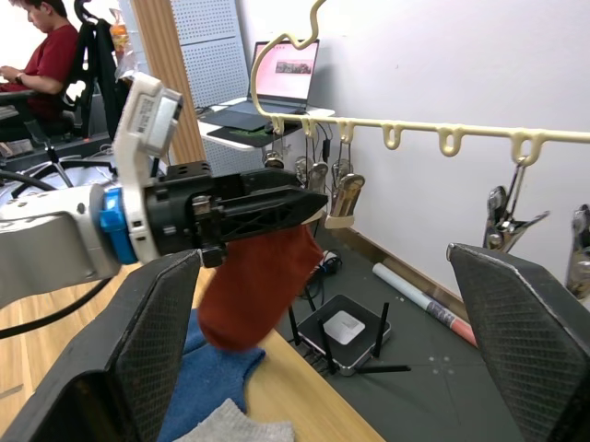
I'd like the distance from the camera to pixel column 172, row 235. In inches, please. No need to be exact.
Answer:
The depth is 9 in.
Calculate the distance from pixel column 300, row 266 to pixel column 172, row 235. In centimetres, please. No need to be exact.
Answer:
10 cm or so.
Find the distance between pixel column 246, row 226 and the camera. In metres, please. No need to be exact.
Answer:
Pixel column 246, row 226 sits about 0.22 m away.
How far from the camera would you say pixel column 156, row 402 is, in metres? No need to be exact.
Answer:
It's 0.07 m away.
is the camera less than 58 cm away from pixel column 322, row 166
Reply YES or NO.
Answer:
YES
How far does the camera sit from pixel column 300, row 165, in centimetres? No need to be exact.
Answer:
Its depth is about 25 cm.
